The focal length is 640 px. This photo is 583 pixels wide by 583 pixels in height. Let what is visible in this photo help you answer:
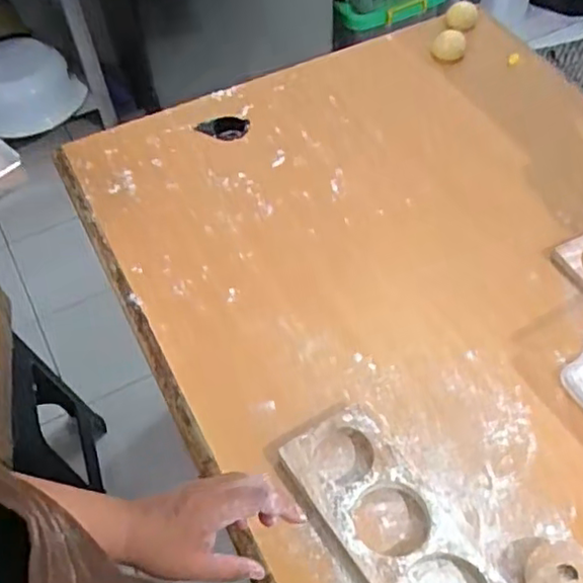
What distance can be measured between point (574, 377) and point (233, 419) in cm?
35.6

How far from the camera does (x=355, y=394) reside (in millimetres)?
663

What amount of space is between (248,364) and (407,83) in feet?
1.637

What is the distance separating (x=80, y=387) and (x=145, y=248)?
0.839 metres

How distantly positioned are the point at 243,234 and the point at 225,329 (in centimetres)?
15.0

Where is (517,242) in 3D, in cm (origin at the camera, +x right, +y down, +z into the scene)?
(27.7, -5.9, 79.5)

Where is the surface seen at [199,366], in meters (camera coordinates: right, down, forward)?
(-0.099, 0.082, 0.696)

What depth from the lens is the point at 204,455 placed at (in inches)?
25.09

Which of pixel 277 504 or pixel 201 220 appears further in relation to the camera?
pixel 201 220

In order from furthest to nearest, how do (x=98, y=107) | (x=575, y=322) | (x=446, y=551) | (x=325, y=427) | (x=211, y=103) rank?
(x=98, y=107), (x=211, y=103), (x=575, y=322), (x=325, y=427), (x=446, y=551)

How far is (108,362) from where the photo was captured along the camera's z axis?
62.06 inches

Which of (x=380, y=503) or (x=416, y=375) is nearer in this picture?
(x=380, y=503)

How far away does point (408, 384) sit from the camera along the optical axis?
66.3cm

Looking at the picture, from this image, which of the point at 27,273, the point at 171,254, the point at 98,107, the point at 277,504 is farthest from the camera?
the point at 98,107

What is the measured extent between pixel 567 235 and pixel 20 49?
1563 millimetres

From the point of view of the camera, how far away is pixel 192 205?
33.04 inches

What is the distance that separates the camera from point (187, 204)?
2.759 feet

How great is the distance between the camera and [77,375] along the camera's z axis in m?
1.551

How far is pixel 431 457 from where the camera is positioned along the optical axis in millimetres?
622

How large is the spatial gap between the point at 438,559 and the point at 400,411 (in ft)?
0.494

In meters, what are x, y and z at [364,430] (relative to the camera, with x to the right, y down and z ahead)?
(0.071, 0.135, 0.615)

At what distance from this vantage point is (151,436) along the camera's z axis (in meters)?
1.489

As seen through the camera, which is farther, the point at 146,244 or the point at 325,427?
the point at 146,244
